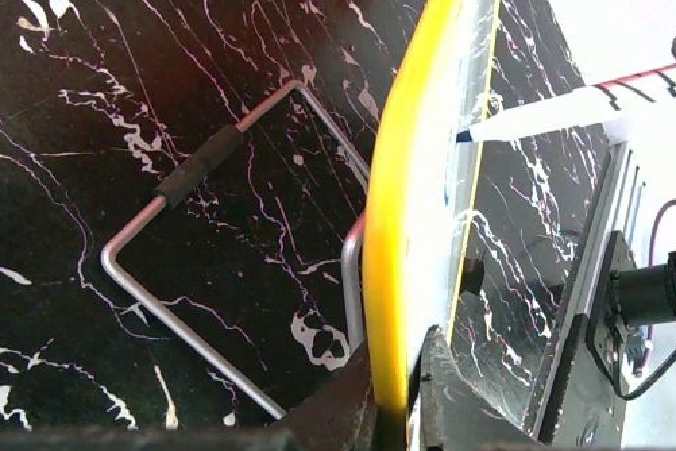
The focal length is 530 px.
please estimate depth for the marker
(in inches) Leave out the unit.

5.2

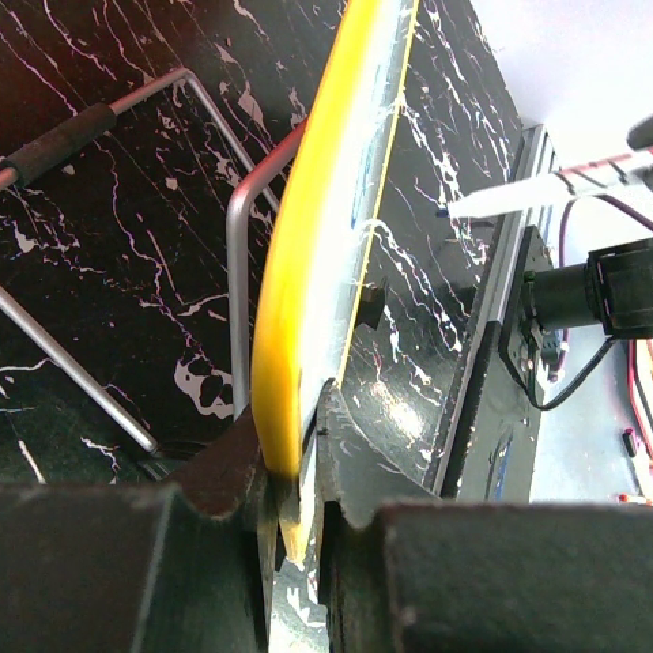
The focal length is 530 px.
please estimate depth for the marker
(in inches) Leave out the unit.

6.4

